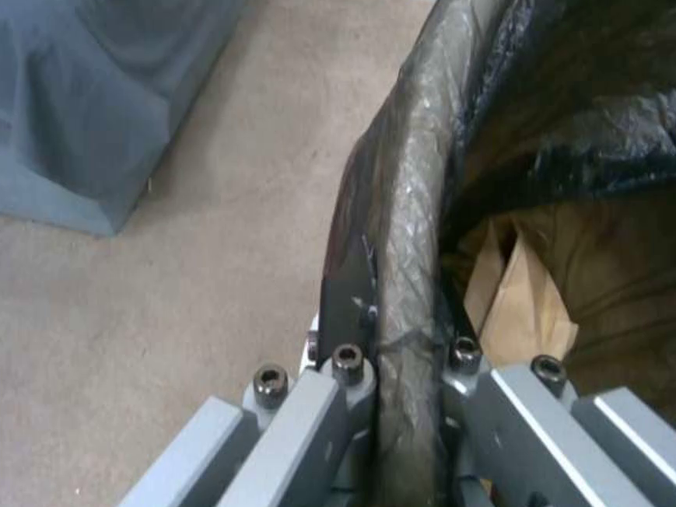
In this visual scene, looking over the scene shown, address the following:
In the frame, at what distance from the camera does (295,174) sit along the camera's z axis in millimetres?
715

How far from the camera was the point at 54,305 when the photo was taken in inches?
22.23

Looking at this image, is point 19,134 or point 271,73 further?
point 271,73

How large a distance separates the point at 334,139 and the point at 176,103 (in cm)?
29.7

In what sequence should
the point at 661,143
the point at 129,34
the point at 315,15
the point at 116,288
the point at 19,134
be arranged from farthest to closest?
the point at 315,15 → the point at 116,288 → the point at 129,34 → the point at 19,134 → the point at 661,143

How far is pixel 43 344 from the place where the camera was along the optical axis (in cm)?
53.3

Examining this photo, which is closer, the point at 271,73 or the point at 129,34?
the point at 129,34

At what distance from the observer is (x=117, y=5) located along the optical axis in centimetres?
47.9

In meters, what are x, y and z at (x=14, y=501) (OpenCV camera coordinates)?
(-0.386, 0.222, 0.433)

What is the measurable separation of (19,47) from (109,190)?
166 mm

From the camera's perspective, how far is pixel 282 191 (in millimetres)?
692

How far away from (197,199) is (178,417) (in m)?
0.30

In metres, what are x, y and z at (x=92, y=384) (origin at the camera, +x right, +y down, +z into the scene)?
(-0.339, 0.136, 0.508)

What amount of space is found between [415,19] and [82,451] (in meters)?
0.99

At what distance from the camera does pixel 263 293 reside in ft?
1.93

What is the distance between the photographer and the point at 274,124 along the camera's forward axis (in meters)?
0.78

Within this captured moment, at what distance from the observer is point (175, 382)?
0.51m

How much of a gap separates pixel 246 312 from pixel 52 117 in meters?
0.30

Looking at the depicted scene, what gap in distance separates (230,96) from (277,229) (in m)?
0.31

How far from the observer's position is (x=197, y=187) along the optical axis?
0.69 metres

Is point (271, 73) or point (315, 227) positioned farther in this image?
point (271, 73)

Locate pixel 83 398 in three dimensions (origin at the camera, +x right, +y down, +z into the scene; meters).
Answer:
(-0.345, 0.148, 0.498)

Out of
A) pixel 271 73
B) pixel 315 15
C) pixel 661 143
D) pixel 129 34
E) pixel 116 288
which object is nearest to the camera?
pixel 661 143
